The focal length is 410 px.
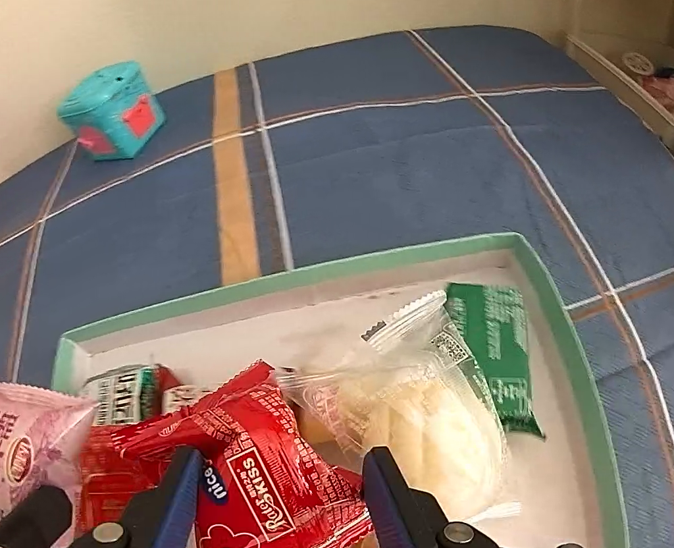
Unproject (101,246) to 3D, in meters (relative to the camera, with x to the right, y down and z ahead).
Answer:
(-0.193, -0.030, 0.296)

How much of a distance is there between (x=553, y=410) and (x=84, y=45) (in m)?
0.553

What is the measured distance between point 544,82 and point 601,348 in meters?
0.305

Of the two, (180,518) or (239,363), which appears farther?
(239,363)

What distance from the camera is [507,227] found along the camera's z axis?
0.256m

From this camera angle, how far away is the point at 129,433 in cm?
10.9

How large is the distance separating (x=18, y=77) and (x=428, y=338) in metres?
0.533

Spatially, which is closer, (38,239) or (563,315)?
(563,315)

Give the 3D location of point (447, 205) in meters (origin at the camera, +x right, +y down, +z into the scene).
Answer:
(0.076, -0.048, 0.270)

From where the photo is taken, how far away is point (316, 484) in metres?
0.105

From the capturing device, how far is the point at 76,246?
30.2 cm

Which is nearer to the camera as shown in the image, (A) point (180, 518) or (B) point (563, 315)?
(A) point (180, 518)

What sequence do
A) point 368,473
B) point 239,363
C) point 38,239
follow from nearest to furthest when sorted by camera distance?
point 368,473 → point 239,363 → point 38,239

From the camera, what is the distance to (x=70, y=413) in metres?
0.113

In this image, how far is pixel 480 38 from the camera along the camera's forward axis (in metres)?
0.425

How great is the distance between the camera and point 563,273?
0.764 ft

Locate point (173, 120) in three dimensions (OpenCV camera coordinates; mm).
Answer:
(-168, -173, 392)

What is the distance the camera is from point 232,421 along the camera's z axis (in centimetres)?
11.0

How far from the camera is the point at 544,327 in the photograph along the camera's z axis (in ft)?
0.663

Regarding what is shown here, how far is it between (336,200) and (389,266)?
82 mm

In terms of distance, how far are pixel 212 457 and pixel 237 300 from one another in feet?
0.426

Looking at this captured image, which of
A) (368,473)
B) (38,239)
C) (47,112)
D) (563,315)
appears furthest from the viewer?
(47,112)

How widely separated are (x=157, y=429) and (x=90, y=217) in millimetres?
289
